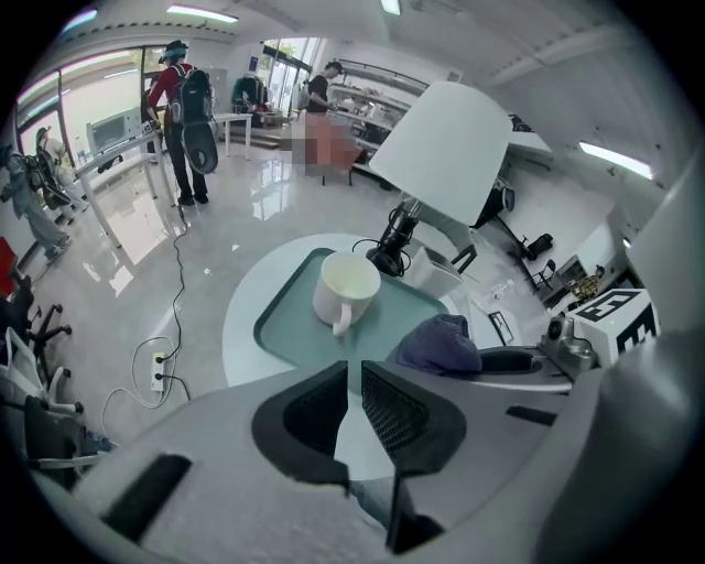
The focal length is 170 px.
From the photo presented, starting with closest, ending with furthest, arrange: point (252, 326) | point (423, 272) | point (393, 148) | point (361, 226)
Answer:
1. point (393, 148)
2. point (252, 326)
3. point (423, 272)
4. point (361, 226)

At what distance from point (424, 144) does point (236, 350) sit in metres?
0.372

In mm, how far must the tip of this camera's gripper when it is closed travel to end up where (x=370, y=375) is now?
13

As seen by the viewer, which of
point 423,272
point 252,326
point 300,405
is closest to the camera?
point 300,405

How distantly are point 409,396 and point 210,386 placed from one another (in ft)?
3.158

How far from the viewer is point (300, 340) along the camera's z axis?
236mm

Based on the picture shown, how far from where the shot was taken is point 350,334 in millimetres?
266

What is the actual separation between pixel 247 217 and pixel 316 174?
1514mm

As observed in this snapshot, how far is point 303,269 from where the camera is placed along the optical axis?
1.051 ft

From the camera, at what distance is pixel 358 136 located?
8.111 ft

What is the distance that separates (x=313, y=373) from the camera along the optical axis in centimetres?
8.7

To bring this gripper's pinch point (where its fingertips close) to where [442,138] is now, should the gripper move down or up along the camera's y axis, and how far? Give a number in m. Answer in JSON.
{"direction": "up", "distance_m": 0.230}

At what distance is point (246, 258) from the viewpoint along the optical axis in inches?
41.74

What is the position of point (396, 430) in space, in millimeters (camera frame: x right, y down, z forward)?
(23, 79, 69)

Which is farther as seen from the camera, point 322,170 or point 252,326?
point 322,170

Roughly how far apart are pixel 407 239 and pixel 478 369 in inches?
11.53

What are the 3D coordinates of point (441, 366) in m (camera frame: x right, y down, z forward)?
(0.068, 0.065, 0.111)

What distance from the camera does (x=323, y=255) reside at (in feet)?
1.183

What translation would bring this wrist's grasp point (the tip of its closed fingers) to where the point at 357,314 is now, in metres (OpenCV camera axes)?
(-0.001, -0.008, 0.117)

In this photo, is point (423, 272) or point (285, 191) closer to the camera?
point (423, 272)

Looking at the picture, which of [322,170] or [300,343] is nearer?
[300,343]

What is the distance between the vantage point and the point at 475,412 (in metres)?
0.039

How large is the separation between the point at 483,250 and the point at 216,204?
13.522 feet

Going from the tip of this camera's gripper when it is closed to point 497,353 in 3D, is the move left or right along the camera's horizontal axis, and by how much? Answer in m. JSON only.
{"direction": "right", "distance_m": 0.136}

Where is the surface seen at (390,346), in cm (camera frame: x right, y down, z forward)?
(6.6, 11.2, 27.2)

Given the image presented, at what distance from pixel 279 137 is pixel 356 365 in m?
4.400

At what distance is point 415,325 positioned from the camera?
0.317 meters
